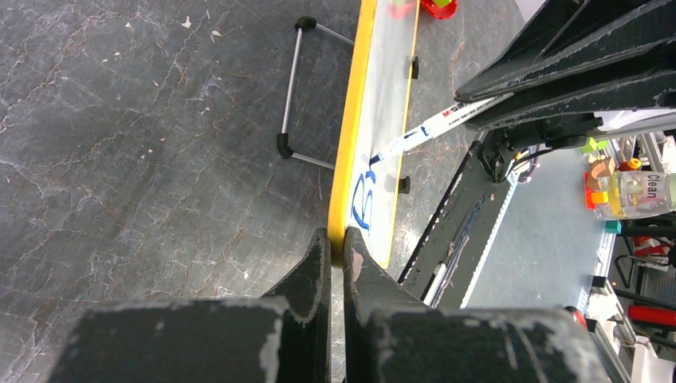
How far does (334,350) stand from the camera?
0.285 feet

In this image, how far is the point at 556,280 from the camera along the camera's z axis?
68.2 centimetres

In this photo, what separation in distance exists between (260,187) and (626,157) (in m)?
1.10

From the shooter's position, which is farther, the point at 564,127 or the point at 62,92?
the point at 564,127

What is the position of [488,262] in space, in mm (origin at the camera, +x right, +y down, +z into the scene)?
(229, 110, 542)

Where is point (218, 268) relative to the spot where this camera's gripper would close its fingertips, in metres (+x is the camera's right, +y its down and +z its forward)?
(-0.106, 0.047, 0.148)

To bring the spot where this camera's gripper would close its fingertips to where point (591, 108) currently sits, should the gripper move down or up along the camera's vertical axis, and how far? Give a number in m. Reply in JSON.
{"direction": "up", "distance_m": 0.056}

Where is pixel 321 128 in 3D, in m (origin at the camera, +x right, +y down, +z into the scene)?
(-0.024, -0.069, 0.373)

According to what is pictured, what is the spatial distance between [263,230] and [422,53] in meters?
0.34

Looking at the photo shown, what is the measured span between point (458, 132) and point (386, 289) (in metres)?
0.49

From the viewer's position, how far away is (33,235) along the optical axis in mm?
227

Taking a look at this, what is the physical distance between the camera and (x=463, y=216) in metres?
0.51

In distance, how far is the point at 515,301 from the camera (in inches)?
22.88

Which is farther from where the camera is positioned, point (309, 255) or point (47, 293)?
point (47, 293)

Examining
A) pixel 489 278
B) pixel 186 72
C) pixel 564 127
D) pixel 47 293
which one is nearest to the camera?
pixel 47 293

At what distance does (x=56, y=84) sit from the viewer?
241 mm

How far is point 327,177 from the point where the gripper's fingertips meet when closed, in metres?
0.23

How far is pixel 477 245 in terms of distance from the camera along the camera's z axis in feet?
1.73

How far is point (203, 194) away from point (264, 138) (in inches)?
3.09

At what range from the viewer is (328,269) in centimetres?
9.8

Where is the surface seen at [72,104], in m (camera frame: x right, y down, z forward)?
(-0.195, -0.063, 0.245)

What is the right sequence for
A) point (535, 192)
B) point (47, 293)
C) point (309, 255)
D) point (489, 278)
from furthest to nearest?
point (535, 192), point (489, 278), point (47, 293), point (309, 255)

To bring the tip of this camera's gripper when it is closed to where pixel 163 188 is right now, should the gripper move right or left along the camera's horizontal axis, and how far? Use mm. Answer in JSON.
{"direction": "left", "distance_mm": 143}

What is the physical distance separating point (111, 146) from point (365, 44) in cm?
21.9

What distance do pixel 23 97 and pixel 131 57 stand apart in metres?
0.07

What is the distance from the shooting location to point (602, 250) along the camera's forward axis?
0.85 metres

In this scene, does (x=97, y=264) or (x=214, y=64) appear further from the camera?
(x=214, y=64)
